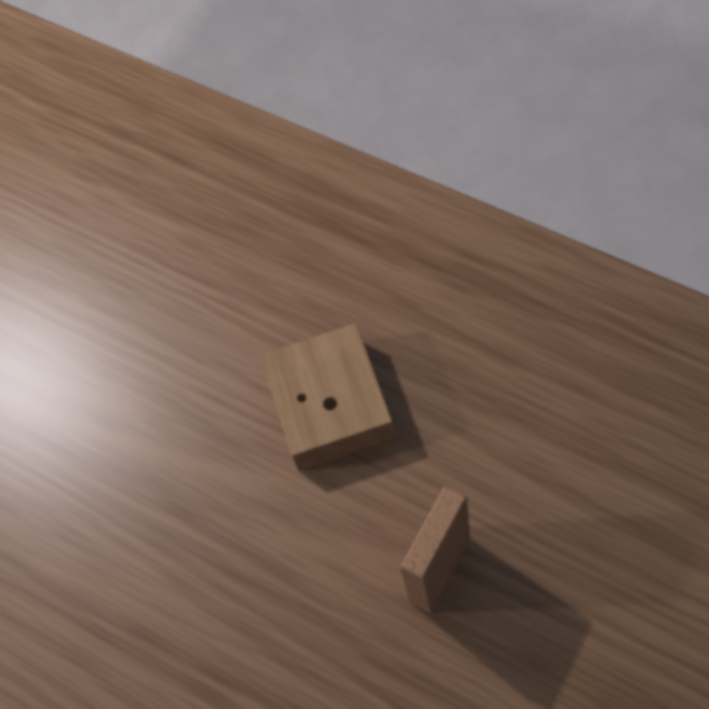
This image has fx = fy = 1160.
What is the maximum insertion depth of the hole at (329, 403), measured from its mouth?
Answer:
About 0.4 inches.
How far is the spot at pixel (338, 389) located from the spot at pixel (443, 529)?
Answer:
About 5.4 inches.
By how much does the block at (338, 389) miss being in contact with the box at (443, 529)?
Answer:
About 2.7 inches.
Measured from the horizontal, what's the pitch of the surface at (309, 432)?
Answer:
About 0 degrees.
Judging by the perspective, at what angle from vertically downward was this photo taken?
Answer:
About 28 degrees.
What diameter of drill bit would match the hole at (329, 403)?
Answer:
About 0.4 inches.
